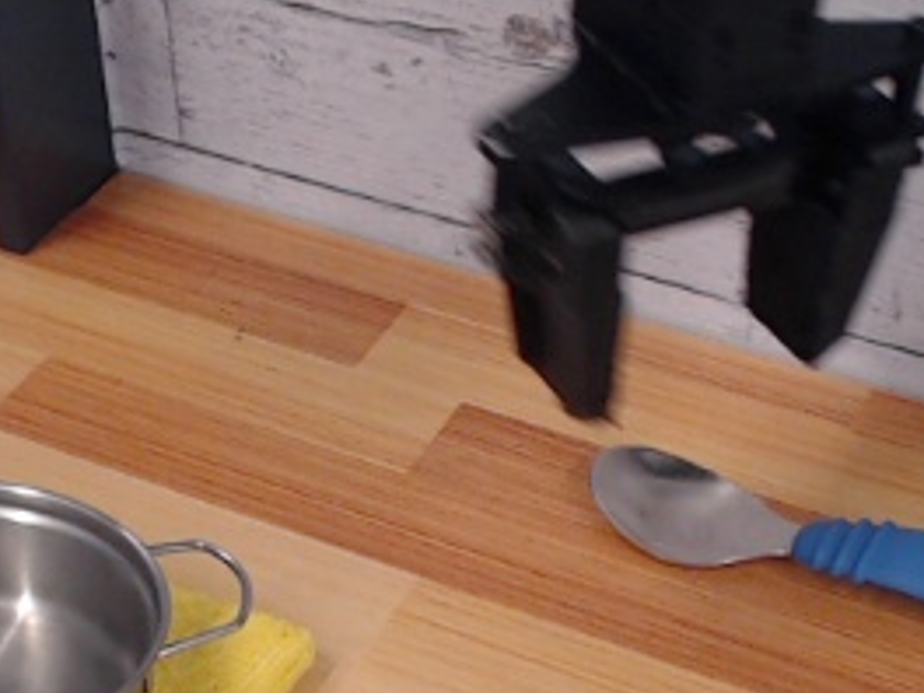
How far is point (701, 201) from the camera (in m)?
0.420
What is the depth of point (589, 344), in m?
0.418
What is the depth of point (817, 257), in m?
0.440
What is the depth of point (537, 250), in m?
0.409
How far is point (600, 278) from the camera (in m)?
0.408
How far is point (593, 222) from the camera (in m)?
0.399
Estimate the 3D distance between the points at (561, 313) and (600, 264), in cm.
1.2
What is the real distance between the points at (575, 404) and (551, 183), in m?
0.049
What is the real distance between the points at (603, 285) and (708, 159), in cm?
3.7
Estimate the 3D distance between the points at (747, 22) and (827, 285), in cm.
7.0
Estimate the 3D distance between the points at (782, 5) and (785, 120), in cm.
5.0
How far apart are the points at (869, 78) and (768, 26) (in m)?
0.033
